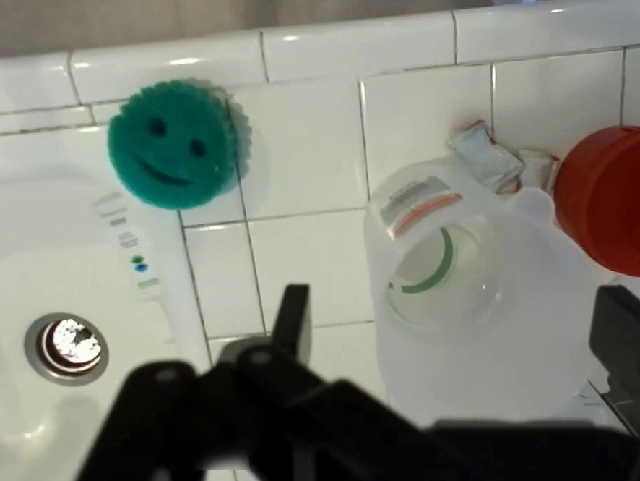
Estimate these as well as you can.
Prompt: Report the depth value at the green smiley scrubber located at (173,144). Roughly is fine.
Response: ~41 centimetres

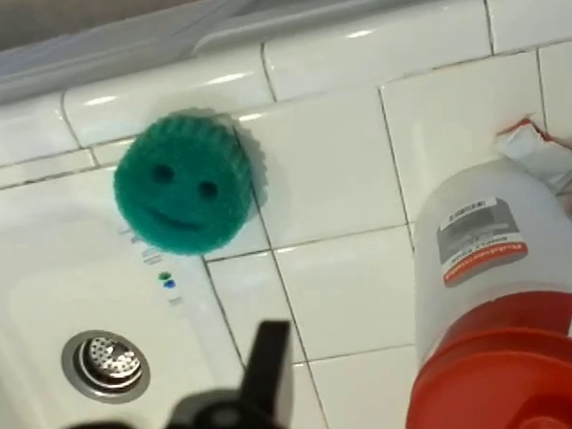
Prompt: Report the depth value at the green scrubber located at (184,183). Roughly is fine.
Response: ~50 centimetres

